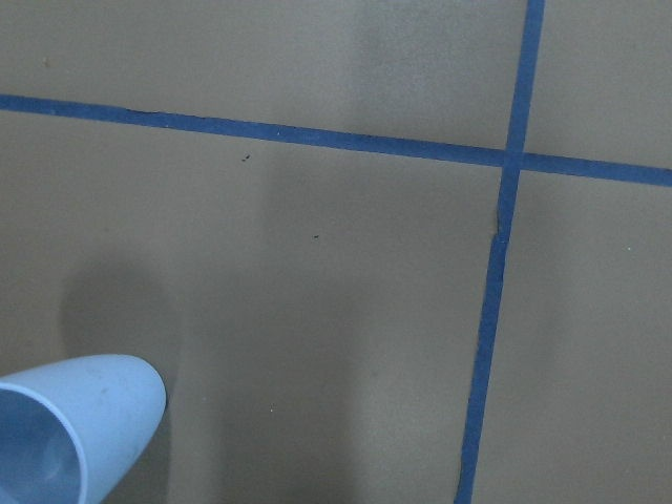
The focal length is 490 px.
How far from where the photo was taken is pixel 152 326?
306 mm

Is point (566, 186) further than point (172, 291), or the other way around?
point (172, 291)

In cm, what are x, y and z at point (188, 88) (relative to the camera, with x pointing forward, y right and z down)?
(30.0, -9.2, -10.0)

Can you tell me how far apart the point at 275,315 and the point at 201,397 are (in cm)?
7.1

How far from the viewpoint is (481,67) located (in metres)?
0.28

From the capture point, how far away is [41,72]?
1.009 ft

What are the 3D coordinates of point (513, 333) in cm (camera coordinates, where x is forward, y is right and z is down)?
(28.8, 10.5, 4.9)

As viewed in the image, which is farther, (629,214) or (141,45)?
(141,45)

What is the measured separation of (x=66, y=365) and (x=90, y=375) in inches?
0.54

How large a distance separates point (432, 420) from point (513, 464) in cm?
5.5

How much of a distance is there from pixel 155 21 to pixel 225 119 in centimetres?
7.5

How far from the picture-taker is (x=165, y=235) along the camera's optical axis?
304 mm

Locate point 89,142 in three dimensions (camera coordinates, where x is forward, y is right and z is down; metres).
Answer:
(0.306, -0.156, -0.068)

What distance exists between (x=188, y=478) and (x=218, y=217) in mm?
166

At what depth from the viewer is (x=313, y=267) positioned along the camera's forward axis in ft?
0.97

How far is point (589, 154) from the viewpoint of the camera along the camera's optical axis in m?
0.28

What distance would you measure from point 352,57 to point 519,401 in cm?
22.8

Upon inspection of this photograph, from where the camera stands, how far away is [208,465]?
1.005 ft

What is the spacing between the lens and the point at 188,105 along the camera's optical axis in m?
0.30

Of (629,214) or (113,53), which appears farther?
(113,53)

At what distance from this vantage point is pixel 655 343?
28.1 cm
